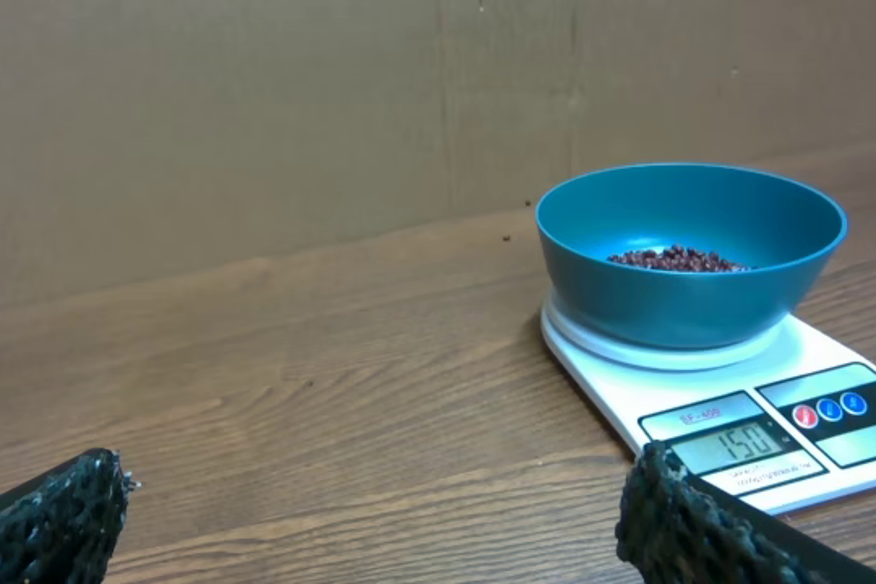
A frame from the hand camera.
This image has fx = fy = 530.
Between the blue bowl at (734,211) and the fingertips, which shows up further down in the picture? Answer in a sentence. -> In the picture, the fingertips appear further down.
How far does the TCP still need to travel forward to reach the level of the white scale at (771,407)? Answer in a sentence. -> The forward offset of the white scale at (771,407) from the gripper's fingertips along the gripper's axis is 6.3 in.
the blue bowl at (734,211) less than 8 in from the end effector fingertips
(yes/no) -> no
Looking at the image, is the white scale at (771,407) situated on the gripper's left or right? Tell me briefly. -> The white scale at (771,407) lies to the gripper's right.
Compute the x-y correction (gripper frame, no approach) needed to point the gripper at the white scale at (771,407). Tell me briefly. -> Move the gripper 8.4 in right and 4.3 in down.
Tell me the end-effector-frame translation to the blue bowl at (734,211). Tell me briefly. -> You'd move 9.8 in right, 1.5 in down and 11.3 in forward.
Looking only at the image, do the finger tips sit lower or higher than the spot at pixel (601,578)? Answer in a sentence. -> The finger tips are higher in the image.
